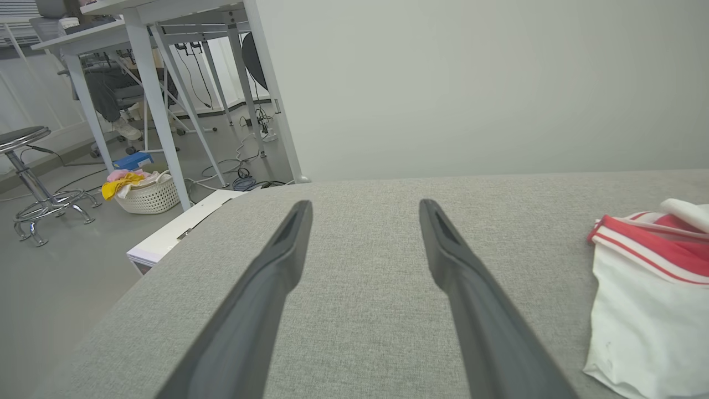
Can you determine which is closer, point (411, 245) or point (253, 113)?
point (411, 245)

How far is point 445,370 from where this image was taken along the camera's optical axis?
0.179 metres

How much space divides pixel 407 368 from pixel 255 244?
22.4 cm

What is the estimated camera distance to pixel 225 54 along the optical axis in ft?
8.865

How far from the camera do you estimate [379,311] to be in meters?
0.223

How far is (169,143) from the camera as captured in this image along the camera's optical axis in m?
0.961

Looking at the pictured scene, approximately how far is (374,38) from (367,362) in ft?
1.801

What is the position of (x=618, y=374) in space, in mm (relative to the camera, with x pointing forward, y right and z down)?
(157, 165, 115)

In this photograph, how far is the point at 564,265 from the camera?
230 millimetres

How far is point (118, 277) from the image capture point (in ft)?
2.907

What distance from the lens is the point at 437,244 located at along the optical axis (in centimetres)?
8.3

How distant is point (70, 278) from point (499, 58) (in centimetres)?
147.7

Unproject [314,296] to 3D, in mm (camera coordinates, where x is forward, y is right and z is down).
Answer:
(247, -36, 97)

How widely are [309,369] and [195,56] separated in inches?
105.51

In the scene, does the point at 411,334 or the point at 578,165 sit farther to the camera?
the point at 578,165

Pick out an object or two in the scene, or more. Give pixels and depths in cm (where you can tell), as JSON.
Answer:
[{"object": "laundry basket", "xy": [145, 194], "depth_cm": 113.8}, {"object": "stool", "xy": [33, 183]}, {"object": "garment", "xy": [648, 311], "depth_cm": 18.4}]

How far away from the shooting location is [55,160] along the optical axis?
2101 millimetres

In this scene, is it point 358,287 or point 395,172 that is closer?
point 358,287
